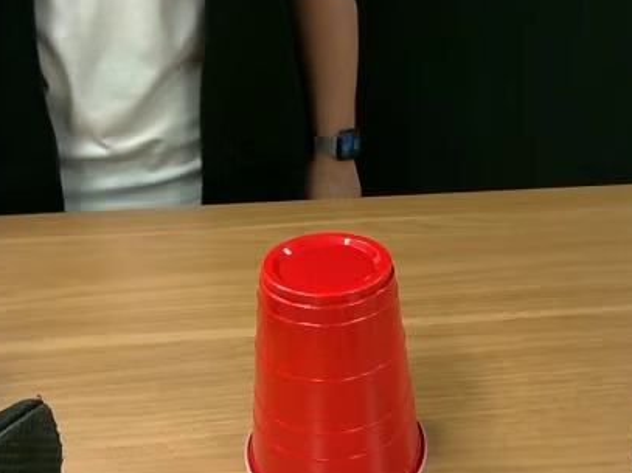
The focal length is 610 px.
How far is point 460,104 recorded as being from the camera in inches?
30.22

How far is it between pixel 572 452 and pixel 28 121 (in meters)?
0.591

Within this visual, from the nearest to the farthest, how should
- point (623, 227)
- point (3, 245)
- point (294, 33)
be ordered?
point (623, 227) → point (3, 245) → point (294, 33)

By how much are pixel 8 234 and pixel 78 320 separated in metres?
0.200

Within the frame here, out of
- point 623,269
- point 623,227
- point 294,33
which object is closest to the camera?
point 623,269

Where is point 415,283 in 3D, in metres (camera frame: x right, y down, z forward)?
(0.079, 0.037, 0.480)

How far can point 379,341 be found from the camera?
0.273 meters

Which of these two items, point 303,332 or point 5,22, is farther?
point 5,22

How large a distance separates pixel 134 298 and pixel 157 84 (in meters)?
0.257

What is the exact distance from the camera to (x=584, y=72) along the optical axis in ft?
2.488

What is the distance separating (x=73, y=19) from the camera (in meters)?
0.593

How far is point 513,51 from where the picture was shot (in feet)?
2.443

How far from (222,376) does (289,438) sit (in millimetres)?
121

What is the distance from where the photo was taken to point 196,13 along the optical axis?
618 millimetres

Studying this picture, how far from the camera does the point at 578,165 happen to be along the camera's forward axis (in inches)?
32.32

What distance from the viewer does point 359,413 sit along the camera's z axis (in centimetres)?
27.6

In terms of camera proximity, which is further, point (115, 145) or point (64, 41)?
point (115, 145)

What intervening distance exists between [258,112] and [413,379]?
0.369 m

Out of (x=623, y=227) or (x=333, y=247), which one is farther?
(x=623, y=227)

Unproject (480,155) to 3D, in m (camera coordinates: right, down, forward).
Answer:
(0.222, -0.109, 0.801)

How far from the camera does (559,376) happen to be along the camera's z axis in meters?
0.370

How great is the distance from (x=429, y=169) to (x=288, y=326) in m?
0.576

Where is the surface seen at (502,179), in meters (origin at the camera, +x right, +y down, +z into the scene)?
(0.258, -0.080, 0.822)
